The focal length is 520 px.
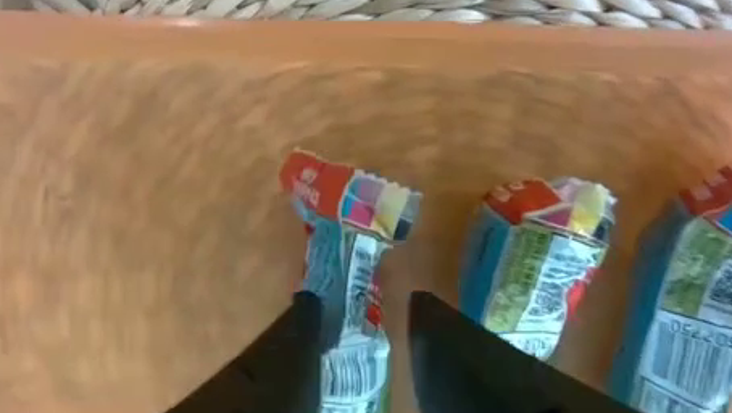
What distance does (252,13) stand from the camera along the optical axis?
123mm

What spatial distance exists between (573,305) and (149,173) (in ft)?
0.350

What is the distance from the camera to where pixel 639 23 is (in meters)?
0.131

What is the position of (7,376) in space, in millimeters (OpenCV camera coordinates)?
(-107, 50, 145)

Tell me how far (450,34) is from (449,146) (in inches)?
1.05

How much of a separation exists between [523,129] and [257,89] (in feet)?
0.220

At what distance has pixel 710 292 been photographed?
121mm

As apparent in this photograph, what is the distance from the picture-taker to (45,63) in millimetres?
122

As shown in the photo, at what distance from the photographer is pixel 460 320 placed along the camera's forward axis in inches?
3.60

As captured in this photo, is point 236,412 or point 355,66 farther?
point 355,66

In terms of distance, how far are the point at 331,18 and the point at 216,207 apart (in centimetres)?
5.5

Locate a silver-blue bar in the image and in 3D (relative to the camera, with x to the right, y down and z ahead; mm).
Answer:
(349,289), at (-4, 17, 106)

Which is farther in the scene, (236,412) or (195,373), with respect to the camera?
(195,373)

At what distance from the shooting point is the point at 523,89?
133 mm

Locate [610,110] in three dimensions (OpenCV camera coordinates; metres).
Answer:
(0.061, -0.024, 0.137)

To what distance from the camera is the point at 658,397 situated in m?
0.130

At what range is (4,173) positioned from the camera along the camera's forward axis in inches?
5.06

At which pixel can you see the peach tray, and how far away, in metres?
[57,234], 0.134 metres

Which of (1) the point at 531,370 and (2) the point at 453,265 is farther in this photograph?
(2) the point at 453,265
